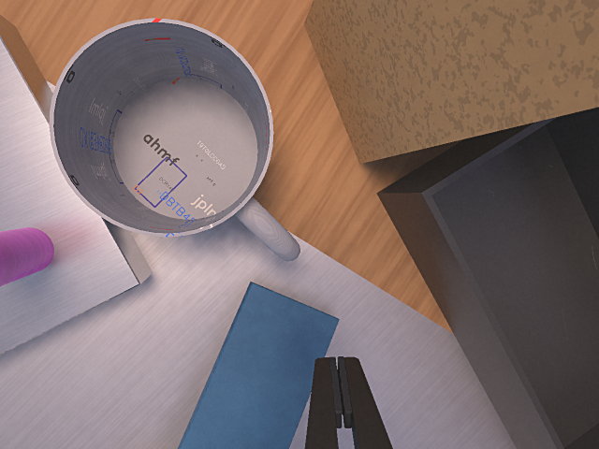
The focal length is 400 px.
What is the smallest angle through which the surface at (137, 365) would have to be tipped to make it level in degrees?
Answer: 0
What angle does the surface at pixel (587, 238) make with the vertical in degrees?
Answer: 90
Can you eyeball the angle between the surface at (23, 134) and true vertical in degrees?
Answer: 90
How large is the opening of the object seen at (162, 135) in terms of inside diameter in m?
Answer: 0.071
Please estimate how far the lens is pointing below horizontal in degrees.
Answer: 80
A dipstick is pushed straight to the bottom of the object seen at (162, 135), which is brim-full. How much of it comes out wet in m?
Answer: 0.062
